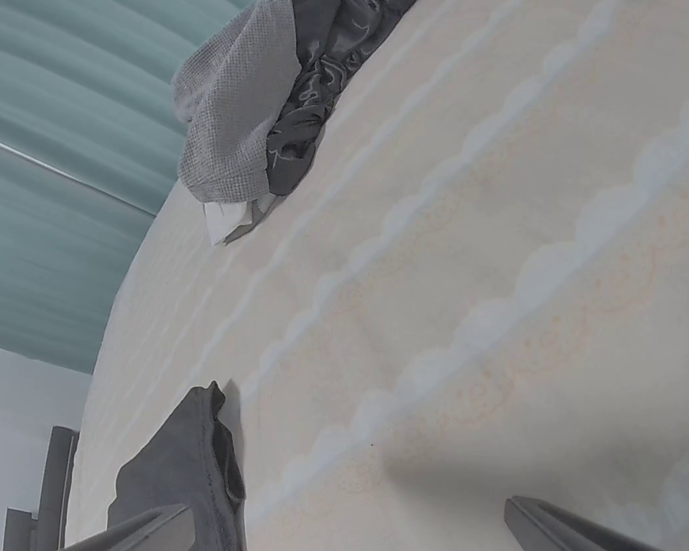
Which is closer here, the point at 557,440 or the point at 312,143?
the point at 557,440

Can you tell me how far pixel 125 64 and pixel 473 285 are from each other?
5.352ft

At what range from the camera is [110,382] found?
696mm

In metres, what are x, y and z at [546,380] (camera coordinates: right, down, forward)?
(0.061, 0.029, 0.090)

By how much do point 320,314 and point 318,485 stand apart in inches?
3.43

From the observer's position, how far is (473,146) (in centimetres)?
15.5

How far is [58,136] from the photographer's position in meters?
1.219

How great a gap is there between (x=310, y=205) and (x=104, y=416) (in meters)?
0.730

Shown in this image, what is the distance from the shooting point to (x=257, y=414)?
0.624ft

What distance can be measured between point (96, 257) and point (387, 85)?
1.985 metres

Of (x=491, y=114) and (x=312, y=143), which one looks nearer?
(x=491, y=114)

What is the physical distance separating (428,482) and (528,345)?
0.185 feet

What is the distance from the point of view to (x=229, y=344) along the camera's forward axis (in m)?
0.257

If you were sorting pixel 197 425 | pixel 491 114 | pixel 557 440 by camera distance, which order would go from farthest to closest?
pixel 197 425 → pixel 491 114 → pixel 557 440

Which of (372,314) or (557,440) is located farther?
(372,314)

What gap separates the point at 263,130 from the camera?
278 millimetres

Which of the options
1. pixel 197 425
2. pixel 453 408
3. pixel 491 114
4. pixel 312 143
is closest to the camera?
pixel 453 408

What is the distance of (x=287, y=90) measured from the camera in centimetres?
30.5

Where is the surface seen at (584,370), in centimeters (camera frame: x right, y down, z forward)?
(6.9, 2.5, 8.3)

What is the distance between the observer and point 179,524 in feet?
0.237

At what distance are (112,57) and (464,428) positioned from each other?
1.681 metres

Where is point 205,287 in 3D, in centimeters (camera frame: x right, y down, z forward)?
(-15.1, 1.0, 35.9)

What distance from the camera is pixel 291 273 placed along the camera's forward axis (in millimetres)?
228
